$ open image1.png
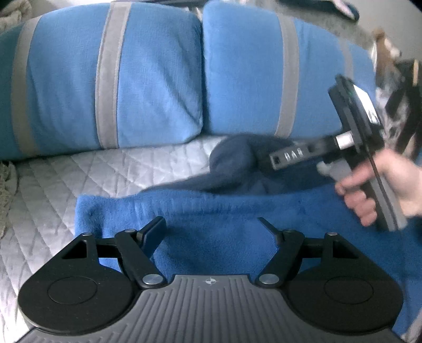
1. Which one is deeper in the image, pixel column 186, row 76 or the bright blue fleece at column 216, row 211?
Pixel column 186, row 76 is more distant.
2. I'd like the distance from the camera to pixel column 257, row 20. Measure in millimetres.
308 millimeters.
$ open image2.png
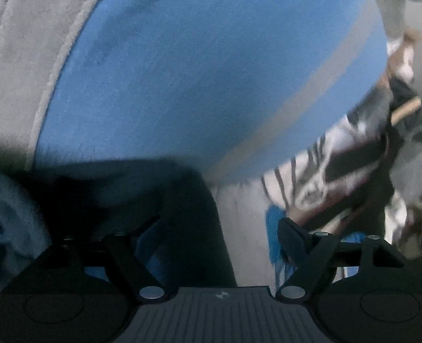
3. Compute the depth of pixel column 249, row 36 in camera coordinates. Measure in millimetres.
Pixel column 249, row 36 sits about 119 millimeters away.
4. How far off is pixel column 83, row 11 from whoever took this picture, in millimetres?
Roughly 65 millimeters from the viewpoint.
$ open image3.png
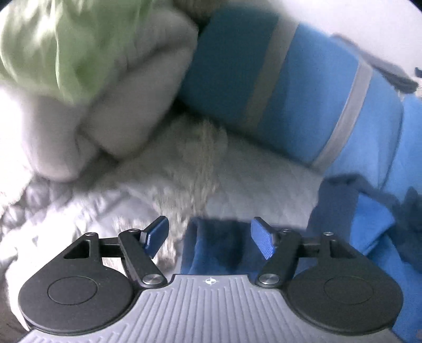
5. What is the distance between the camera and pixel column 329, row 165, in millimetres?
Roughly 381 millimeters.
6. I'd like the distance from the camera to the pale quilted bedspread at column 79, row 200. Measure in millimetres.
281 millimeters or so.
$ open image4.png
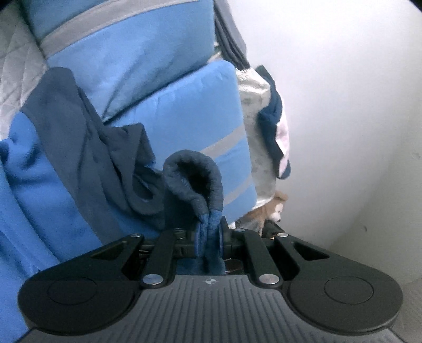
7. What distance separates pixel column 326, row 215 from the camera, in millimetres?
Roughly 1474 millimeters.
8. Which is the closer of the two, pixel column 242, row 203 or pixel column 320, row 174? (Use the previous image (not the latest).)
It looks like pixel column 242, row 203 is nearer.
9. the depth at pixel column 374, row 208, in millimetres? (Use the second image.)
Somewhere near 414 millimeters.
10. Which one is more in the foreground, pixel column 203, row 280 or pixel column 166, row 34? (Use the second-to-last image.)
Going with pixel column 203, row 280.
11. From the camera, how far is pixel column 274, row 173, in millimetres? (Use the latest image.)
Depth: 791 millimeters.
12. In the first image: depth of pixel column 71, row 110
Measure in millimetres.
The depth is 273 millimeters.
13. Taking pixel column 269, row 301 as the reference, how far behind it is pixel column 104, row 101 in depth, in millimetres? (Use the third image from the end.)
Around 55 millimeters deeper.
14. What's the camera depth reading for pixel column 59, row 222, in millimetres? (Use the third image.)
Its depth is about 243 millimeters.
